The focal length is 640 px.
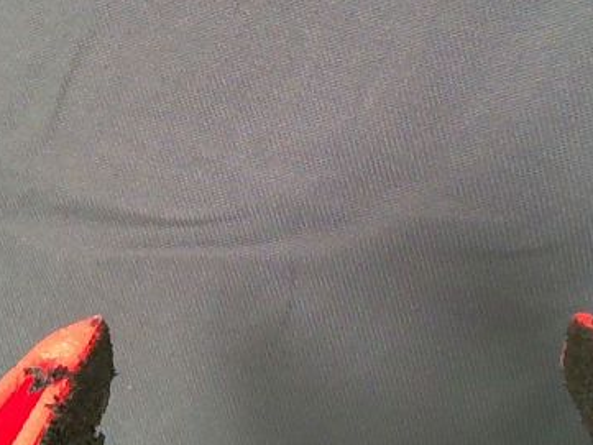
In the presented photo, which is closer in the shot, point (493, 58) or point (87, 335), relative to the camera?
point (87, 335)

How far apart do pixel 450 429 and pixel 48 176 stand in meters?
0.123

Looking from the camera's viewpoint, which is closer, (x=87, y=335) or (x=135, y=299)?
(x=87, y=335)

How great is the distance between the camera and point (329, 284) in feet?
0.528

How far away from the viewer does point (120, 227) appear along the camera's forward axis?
0.542 feet

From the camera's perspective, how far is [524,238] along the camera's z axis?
152 millimetres

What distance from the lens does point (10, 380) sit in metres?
0.076

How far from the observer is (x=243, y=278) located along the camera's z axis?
0.537 feet

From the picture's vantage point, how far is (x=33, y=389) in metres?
0.077

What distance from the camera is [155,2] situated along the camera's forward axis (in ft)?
0.497

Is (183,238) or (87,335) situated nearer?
(87,335)

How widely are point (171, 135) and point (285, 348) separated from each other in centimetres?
6.2

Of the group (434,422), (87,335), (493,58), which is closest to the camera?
(87,335)

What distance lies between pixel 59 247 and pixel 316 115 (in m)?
0.077

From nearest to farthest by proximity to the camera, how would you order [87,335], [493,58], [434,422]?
[87,335], [493,58], [434,422]

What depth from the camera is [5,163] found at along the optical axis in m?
0.166

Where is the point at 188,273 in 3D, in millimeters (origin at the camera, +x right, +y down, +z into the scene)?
(-28, 13, 166)

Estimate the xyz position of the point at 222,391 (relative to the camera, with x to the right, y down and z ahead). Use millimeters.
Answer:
(-20, 45, 171)

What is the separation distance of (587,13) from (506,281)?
0.210ft

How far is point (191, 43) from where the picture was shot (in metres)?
0.153

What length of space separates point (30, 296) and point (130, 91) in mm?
64

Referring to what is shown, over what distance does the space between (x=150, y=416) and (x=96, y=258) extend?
46mm

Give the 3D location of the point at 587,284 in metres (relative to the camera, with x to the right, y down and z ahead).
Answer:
(0.069, 0.015, 0.152)
